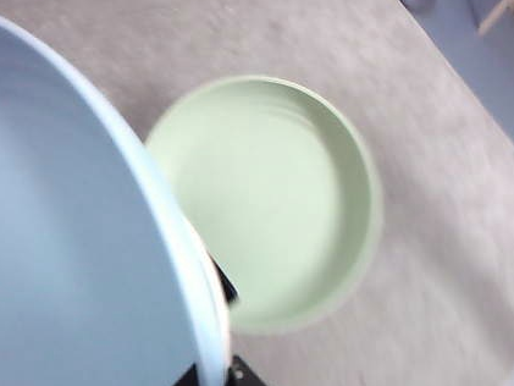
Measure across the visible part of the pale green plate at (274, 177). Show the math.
Actual span ≈ 18.4 cm
Edge pixels: (225, 80), (331, 305)
Span in pixels = √((331 - 225)² + (305 - 80)²) = 249 px
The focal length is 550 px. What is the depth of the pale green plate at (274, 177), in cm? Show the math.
Distance = focal length × actual span / span in pixels = 550 × 18.4 / 249 = 40.6 cm
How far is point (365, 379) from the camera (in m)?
0.541
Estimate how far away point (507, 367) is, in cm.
63.5
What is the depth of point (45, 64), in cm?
15.0
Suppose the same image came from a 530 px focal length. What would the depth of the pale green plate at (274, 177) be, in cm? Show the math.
Distance = focal length × actual span / span in pixels = 530 × 18.4 / 249 = 39.2 cm
